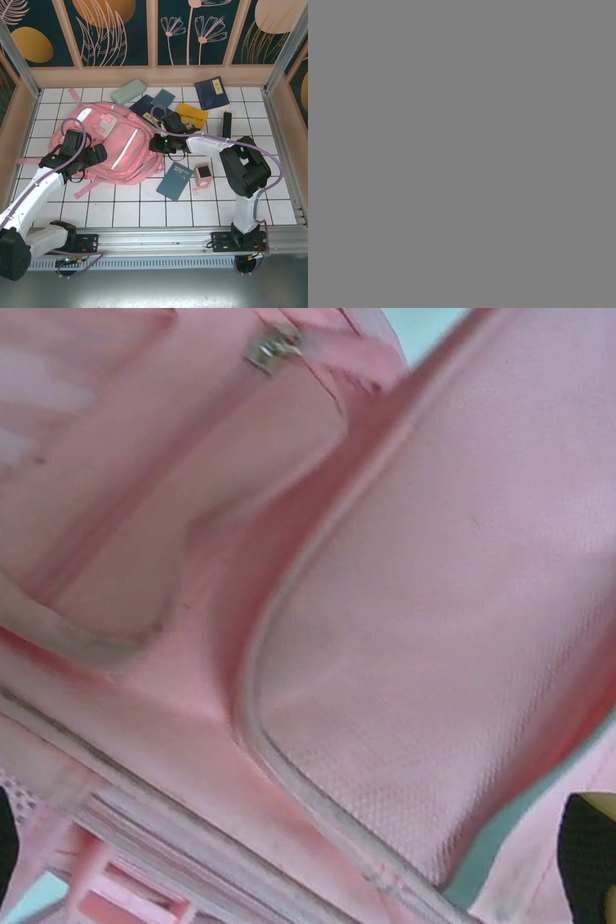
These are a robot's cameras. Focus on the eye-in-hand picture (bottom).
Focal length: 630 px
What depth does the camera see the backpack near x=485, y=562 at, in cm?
Roughly 18.4 centimeters from the viewpoint.
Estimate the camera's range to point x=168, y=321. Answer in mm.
Somewhere near 160 millimeters.
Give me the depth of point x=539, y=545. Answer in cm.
Looks like 19.2 centimeters.
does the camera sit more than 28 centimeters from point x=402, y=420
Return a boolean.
False
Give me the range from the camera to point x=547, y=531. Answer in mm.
Maybe 193 millimeters.
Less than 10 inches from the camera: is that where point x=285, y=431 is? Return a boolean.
True
